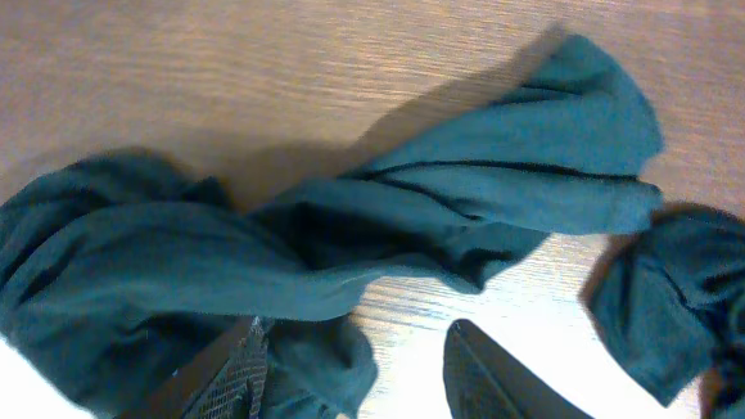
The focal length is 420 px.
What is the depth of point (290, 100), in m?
0.331
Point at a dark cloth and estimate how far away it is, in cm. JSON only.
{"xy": [127, 264], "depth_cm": 25.2}
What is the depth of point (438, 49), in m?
0.329
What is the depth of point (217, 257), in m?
0.256
